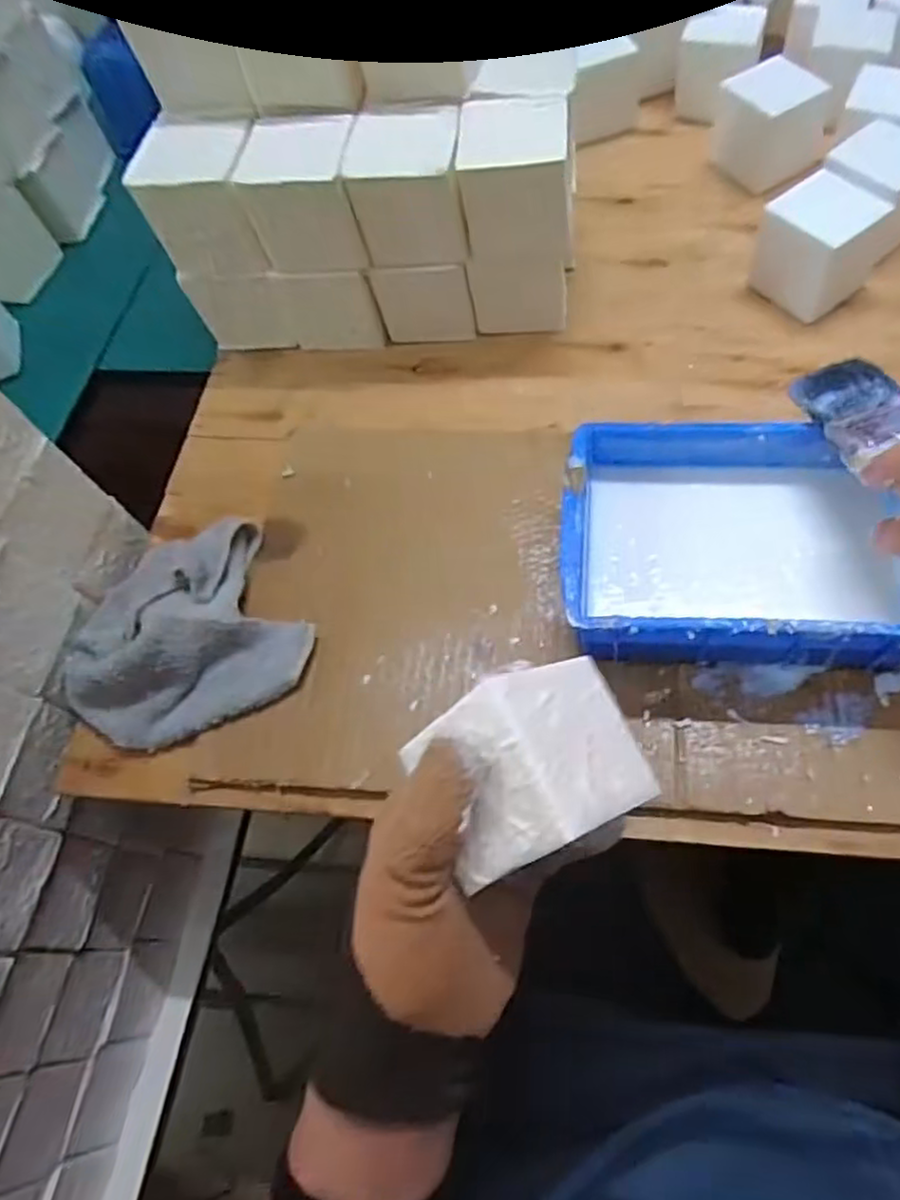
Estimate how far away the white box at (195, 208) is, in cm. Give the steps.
Endpoints: (197, 122), (197, 275)
True size ≈ 10.7 cm
Apparent size = 275 - 122 = 153 px
Focal length ≈ 700 px
Depth = focal length × true size / apparent size = 700 × 10.7 / 153 = 49.0 cm
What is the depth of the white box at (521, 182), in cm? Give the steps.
Endpoints: (514, 98), (514, 258)
True size ≈ 10.7 cm
Apparent size = 258 - 98 = 160 px
Depth = focal length × true size / apparent size = 700 × 10.7 / 160 = 46.8 cm
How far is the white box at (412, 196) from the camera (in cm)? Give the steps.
Endpoints: (405, 109), (404, 266)
True size ≈ 10.7 cm
Apparent size = √((405 - 404)² + (266 - 109)²) = 157 px
Depth = focal length × true size / apparent size = 700 × 10.7 / 157 = 47.7 cm
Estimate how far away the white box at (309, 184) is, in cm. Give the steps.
Endpoints: (300, 117), (300, 273)
True size ≈ 10.7 cm
Apparent size = 273 - 117 = 156 px
Depth = focal length × true size / apparent size = 700 × 10.7 / 156 = 48.0 cm
